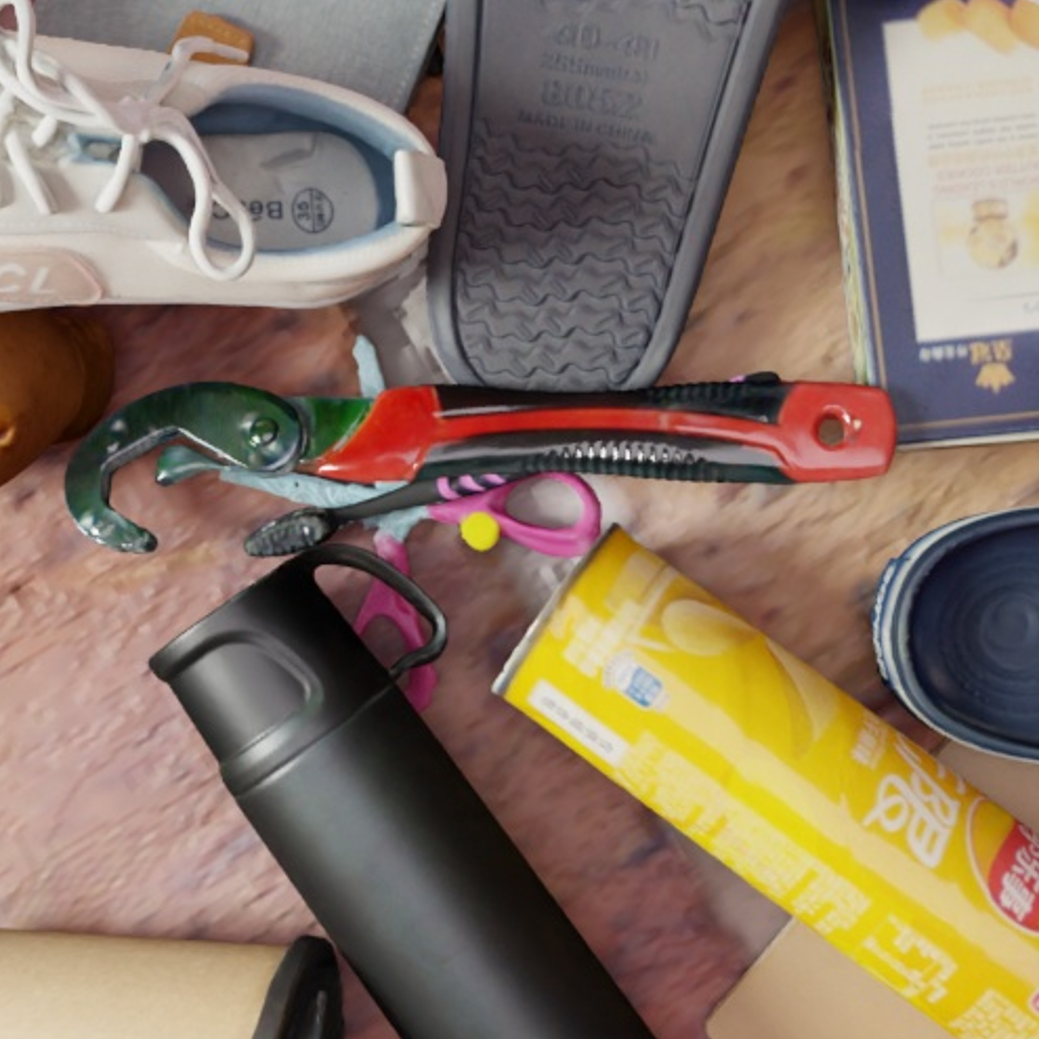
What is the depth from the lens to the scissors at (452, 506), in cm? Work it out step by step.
Opposite edges: (359, 336), (575, 559)
Actual span parallel to the image plane ≈ 10.7 cm
Apparent span = √((575 - 359)² + (559 - 336)²) = 310 px
Focal length ≈ 1930 px
Depth = focal length × actual span / apparent span = 1930 × 10.7 / 310 = 66.6 cm
